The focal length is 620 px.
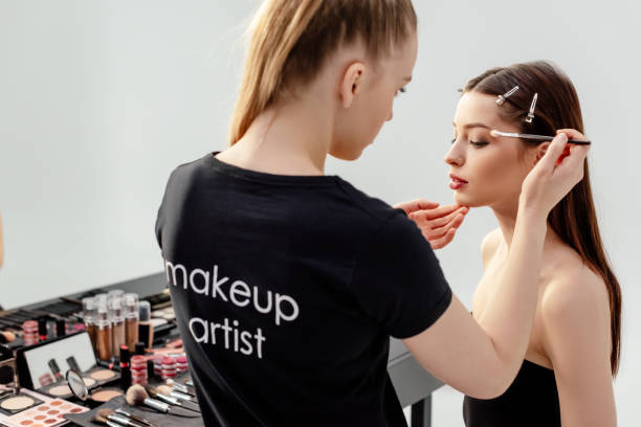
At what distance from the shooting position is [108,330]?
154 centimetres

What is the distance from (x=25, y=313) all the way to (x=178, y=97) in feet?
6.24

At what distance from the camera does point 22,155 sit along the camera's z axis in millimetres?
2883

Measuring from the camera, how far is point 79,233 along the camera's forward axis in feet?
10.4

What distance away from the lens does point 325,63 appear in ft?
1.95

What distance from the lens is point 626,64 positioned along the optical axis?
2.12 metres

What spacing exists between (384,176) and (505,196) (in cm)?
202

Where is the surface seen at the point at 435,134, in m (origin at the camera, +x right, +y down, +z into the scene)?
(0.51, -0.35, 2.76)

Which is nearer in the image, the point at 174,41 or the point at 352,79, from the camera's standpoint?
the point at 352,79

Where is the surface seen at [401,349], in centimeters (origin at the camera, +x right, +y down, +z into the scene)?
(21, 35, 162)

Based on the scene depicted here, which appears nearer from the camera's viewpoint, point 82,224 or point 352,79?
point 352,79

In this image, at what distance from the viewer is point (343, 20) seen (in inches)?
23.1

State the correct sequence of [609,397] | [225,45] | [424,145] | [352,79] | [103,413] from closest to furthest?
1. [352,79]
2. [609,397]
3. [103,413]
4. [424,145]
5. [225,45]

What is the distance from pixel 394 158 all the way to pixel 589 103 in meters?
0.96

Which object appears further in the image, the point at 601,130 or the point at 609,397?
the point at 601,130

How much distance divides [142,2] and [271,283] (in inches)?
117

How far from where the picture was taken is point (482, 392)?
0.65m

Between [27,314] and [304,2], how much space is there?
4.65 ft

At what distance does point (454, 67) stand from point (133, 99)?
163 centimetres

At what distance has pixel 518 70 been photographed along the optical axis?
98cm

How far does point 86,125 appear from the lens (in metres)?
3.07

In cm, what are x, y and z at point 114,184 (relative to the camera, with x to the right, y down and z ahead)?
(-107, -15, 323)

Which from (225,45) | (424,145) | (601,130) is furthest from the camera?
(225,45)
